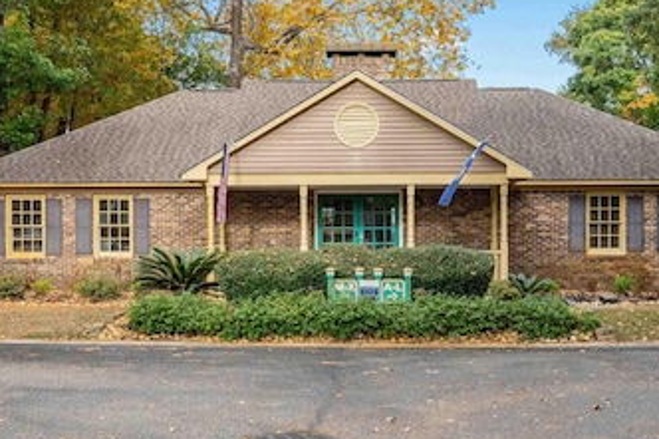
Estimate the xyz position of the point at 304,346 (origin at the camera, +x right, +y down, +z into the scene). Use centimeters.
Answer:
(-35, 184, 1309)

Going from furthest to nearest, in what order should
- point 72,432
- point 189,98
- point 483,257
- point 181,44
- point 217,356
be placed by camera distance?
point 181,44
point 189,98
point 483,257
point 217,356
point 72,432

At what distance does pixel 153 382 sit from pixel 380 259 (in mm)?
5820

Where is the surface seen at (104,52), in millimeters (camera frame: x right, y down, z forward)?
(-7879, -5864, 31476)

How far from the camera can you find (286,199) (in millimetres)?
21527

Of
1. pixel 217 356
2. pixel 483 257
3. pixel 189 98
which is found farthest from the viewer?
pixel 189 98

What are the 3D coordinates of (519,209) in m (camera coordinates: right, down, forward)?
(4.52, -0.24, 21.04)

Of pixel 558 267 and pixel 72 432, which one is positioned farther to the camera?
pixel 558 267

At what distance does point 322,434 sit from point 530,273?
45.8 ft

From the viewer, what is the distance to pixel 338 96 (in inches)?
787

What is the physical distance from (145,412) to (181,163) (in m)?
13.6

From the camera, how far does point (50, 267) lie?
2142 cm

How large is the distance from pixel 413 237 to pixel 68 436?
13.9 m

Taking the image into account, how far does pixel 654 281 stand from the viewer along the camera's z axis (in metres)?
20.6

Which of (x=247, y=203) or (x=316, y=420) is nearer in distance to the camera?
(x=316, y=420)

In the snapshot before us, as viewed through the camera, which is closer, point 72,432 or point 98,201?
point 72,432

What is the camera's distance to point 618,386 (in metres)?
9.93

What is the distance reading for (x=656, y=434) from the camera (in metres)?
7.68

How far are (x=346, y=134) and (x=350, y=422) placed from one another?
12.3m

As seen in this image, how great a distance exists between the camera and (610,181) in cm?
2042

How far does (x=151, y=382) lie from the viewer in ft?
33.5

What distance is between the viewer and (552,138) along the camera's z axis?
22721mm

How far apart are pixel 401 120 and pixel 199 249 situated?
5.55 metres
